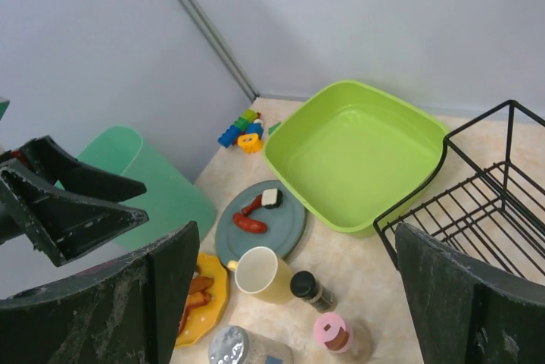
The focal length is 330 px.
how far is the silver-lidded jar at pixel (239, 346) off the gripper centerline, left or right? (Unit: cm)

8.2 cm left.

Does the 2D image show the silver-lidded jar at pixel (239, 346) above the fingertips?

No.

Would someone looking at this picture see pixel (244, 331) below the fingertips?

Yes.

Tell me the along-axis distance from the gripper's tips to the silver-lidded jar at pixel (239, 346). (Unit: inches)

1.3 in.

